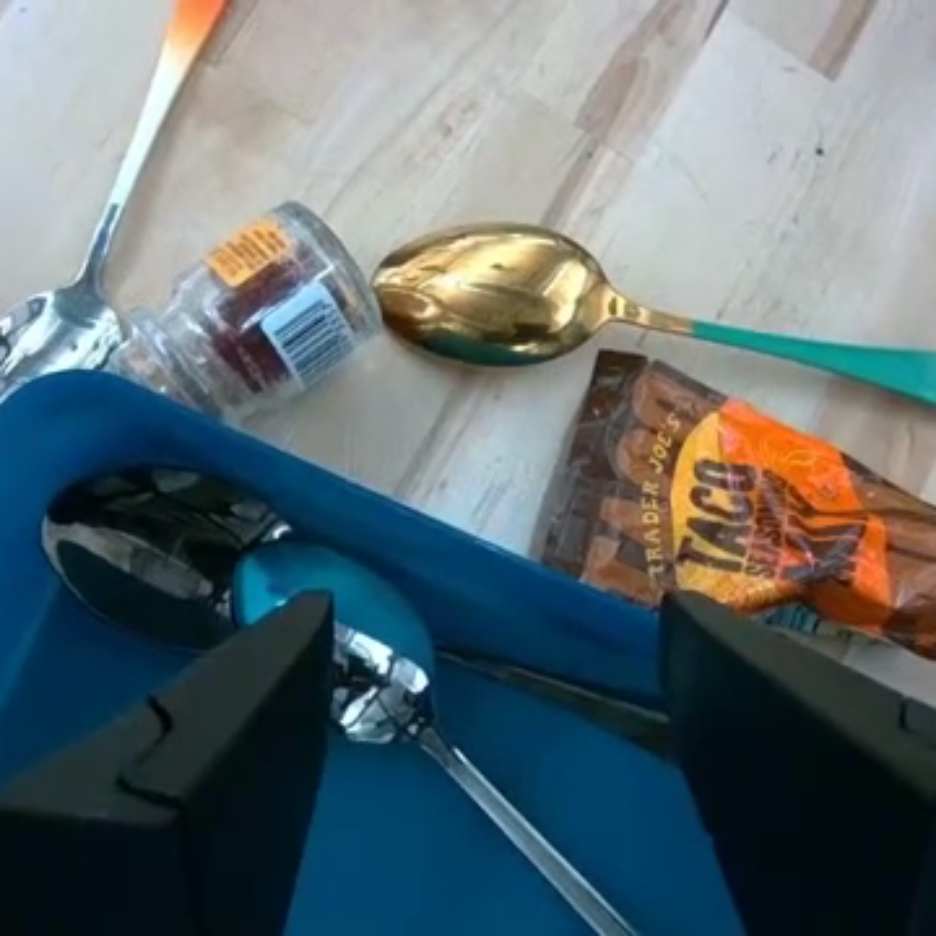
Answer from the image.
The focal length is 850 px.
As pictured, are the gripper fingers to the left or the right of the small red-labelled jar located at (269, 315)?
right

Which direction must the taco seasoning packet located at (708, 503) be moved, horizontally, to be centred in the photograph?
left

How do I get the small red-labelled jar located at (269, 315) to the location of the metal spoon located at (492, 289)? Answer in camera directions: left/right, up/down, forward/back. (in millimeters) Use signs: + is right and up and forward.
+55, +15, +40

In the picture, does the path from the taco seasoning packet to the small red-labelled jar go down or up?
up

